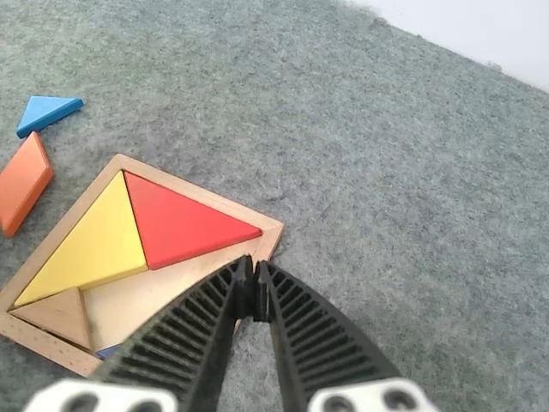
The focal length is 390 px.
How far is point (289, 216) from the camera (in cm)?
25.6
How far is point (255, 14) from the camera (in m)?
0.35
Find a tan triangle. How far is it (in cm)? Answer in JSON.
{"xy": [60, 313], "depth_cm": 20.3}
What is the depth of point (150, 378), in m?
0.08
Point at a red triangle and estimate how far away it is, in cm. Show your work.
Location: (180, 229)
Edge pixels: (165, 265), (193, 201)
Apparent size = sqrt((193 - 165)^2 + (265 - 201)^2) = 70 px
Physical size: about 4.3 cm
Distance from the camera = focal length * physical size / apparent size = 390 * 4.3 / 70 = 24.0 cm
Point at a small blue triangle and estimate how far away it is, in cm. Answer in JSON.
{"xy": [45, 111], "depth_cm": 26.6}
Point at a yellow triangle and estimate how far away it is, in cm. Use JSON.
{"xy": [99, 252], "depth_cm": 22.1}
